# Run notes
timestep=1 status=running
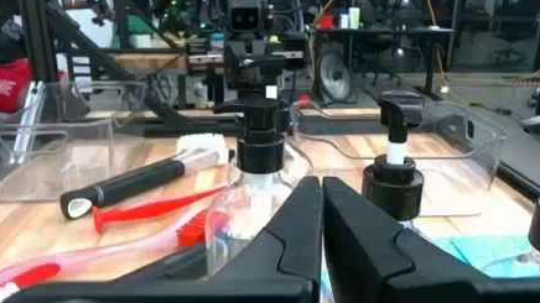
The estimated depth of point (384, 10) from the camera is 13 ft.
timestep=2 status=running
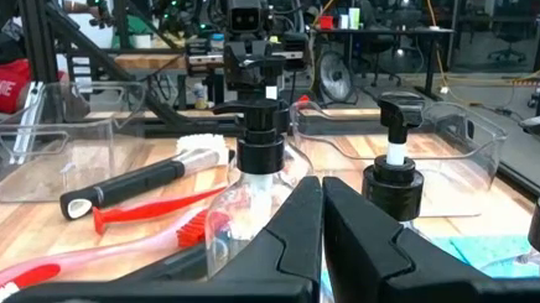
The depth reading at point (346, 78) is 13 ft.
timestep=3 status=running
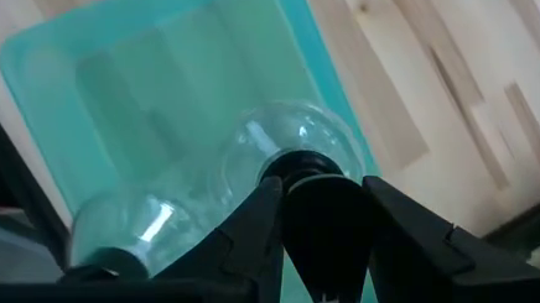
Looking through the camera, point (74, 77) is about 1 ft away.
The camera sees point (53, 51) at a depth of 1 ft.
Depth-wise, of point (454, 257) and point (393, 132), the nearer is point (454, 257).
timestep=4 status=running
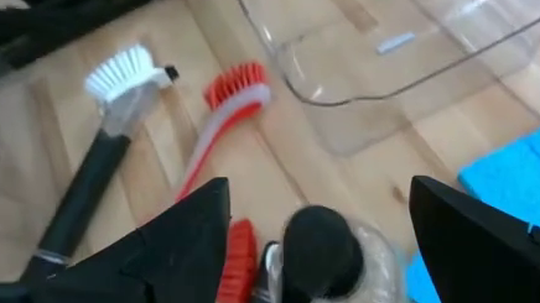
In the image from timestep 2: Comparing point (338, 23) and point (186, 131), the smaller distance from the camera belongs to point (186, 131).
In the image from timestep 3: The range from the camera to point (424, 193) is 1 ft.
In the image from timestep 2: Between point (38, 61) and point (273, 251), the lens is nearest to point (273, 251).
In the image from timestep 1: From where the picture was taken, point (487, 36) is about 14 ft away.
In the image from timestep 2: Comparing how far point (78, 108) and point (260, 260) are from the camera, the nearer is point (260, 260).
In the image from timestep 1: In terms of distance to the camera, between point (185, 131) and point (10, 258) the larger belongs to point (185, 131).
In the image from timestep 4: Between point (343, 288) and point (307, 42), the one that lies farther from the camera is point (307, 42).
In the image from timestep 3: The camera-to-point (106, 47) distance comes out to 1 ft.
